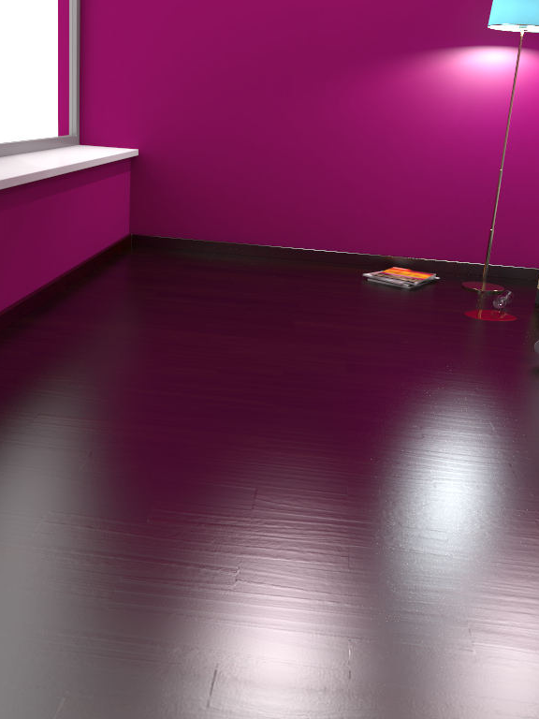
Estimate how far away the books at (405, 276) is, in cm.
403.2
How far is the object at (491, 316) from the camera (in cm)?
346.1
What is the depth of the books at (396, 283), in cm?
404.0
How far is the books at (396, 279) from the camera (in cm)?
404.0
